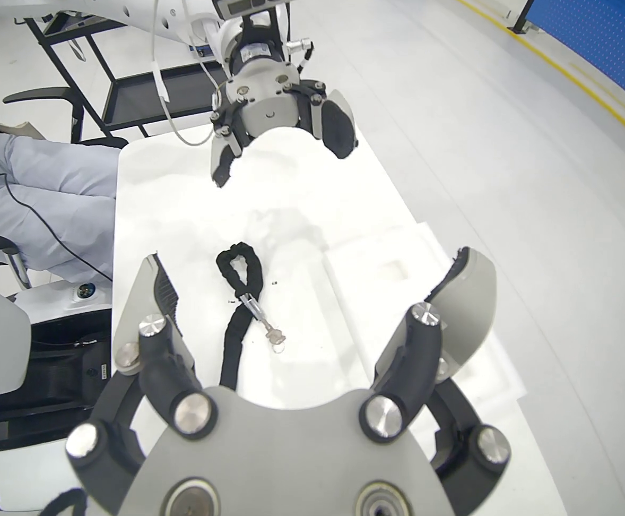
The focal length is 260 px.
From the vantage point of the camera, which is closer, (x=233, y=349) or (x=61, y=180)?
(x=233, y=349)

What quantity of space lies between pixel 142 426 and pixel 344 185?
556mm

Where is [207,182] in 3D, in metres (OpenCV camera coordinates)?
(-0.240, -0.170, 0.543)

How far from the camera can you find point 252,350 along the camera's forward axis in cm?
41.4

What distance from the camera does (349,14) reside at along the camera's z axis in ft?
7.024

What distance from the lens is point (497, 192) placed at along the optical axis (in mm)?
1345

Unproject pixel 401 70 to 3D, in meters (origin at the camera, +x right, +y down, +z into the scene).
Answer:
(0.671, -1.403, 1.776)

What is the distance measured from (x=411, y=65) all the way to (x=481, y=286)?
2389 mm

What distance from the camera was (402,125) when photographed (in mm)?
1526

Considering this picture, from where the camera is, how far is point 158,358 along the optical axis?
0.237ft

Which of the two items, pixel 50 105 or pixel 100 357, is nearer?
pixel 100 357

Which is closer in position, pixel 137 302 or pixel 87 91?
pixel 137 302

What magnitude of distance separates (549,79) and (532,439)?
8.892 ft

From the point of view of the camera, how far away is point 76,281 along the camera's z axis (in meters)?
0.621

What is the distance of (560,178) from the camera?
4.564 feet

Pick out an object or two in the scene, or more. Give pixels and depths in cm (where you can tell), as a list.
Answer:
- key (267,325): 42.7 cm
- chain (238,268)

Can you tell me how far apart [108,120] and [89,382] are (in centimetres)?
95.3

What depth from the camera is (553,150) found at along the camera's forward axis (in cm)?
148.2
